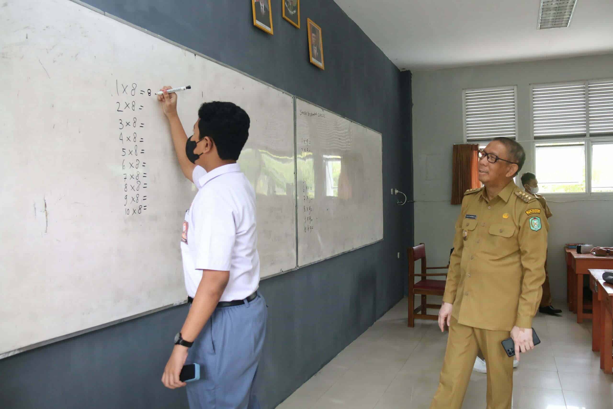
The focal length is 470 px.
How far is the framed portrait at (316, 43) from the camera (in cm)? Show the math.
Edges: (313, 21), (316, 66)
Physical size ~ 32.8 cm
Size in pixels = sqrt((316 - 313)**2 + (66 - 21)**2) = 45 px
Depth = focal length * physical size / size in pixels = 470 * 32.8 / 45 = 342.6 cm
